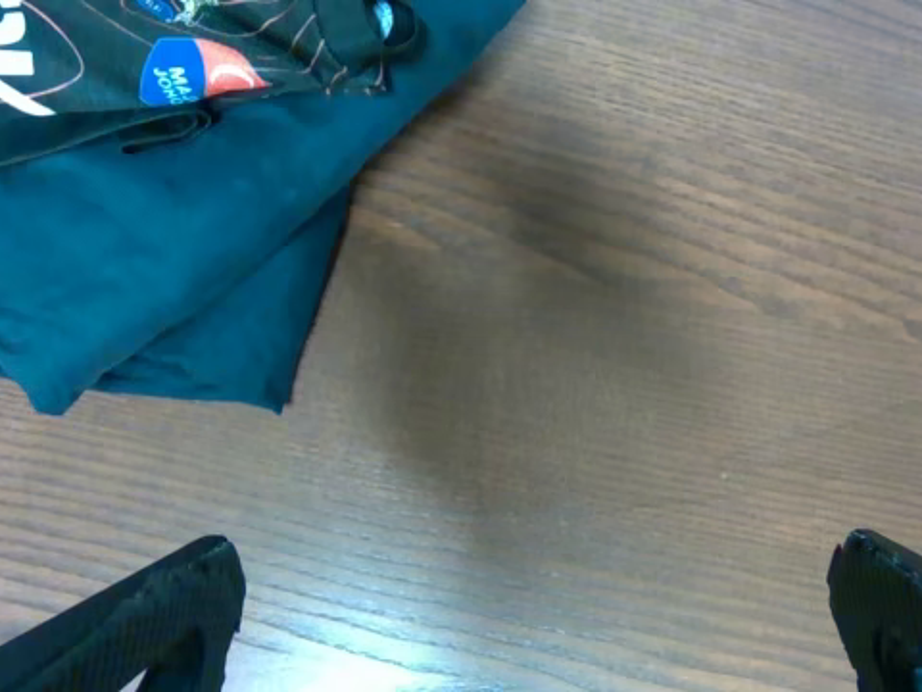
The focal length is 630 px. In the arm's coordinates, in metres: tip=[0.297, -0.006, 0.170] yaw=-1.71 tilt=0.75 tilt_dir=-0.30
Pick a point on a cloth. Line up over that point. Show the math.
Cloth: at (100, 250)
Where the gripper would land: (470, 540)
Offset right in the image ≈ -0.136 m
Offset up in the image ≈ 0.096 m
Image right, in the arm's axes = (cos(yaw), sin(yaw)) = (cos(-1.71), sin(-1.71)) = (-0.139, -0.990)
Image up, in the arm's axes = (-sin(yaw), cos(yaw)) = (0.990, -0.139)
Move = offset right * image right + offset up * image up = -0.136 * (-0.139, -0.990) + 0.096 * (0.990, -0.139) = (0.114, 0.121) m
New position = tip + move = (0.297, -0.006) + (0.114, 0.121) = (0.411, 0.115) m
Length of the move = sqrt(0.114^2 + 0.121^2) = 0.166 m
Lined up to begin with (within 0.02 m)? 0.166 >= 0.02, so no
